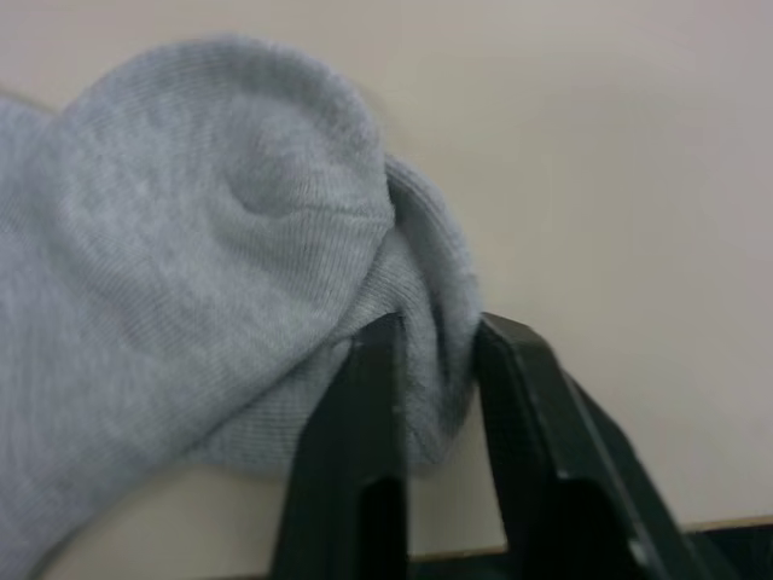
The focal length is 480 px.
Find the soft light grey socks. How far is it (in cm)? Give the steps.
Location: (207, 242)
Endpoints: (134, 59), (250, 472)
Size in pixels = sqrt((250 - 134)**2 + (472 - 59)**2) = 429 px
Physical size ~ 8.7 cm
Depth = focal length * physical size / size in pixels = 480 * 8.7 / 429 = 9.7 cm
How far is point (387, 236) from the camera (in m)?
0.099
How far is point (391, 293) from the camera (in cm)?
9.5
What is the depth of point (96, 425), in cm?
8.3
